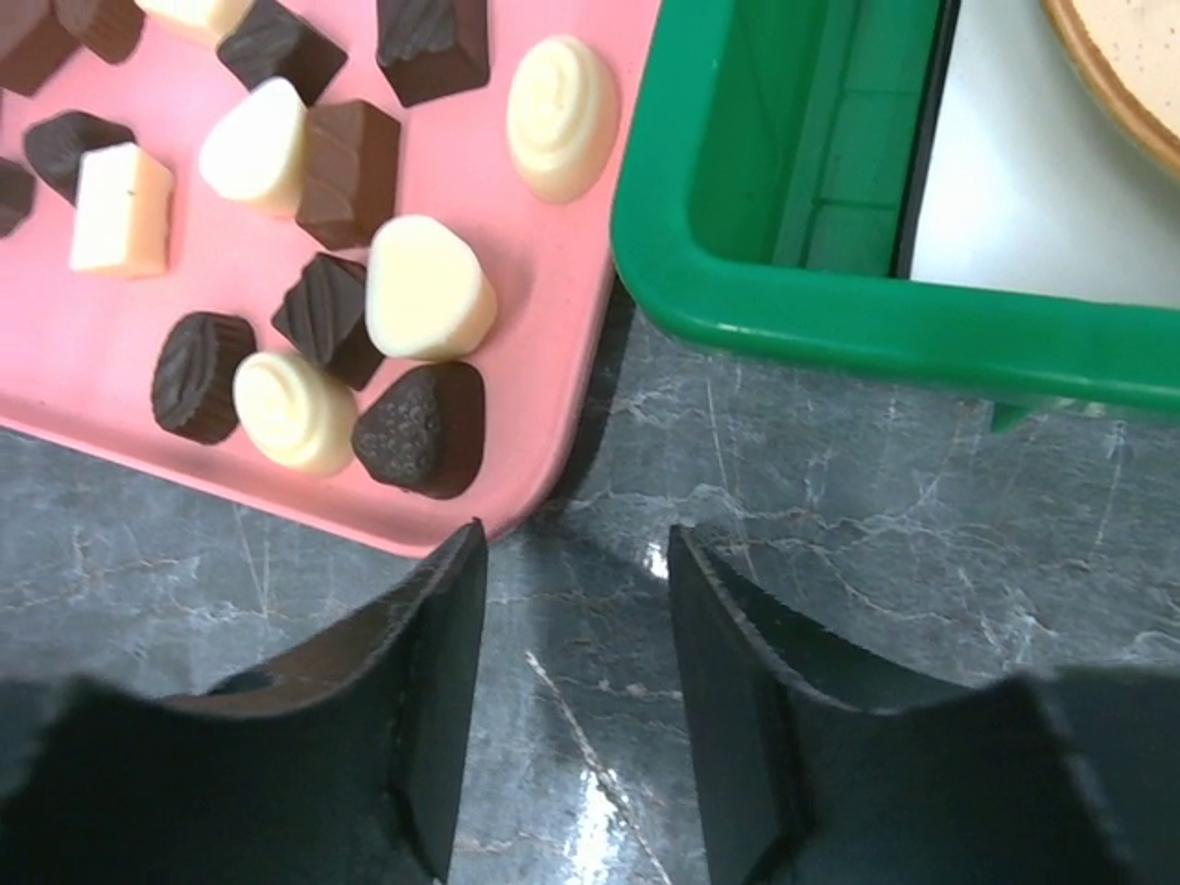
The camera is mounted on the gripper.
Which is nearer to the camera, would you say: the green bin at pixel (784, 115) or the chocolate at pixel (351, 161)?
the green bin

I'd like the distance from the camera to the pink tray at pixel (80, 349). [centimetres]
22.5 cm

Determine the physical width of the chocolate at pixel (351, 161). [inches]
0.9 in

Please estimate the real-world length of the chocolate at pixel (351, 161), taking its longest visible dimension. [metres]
0.037 m

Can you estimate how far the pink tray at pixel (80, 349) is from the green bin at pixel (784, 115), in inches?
8.6 in

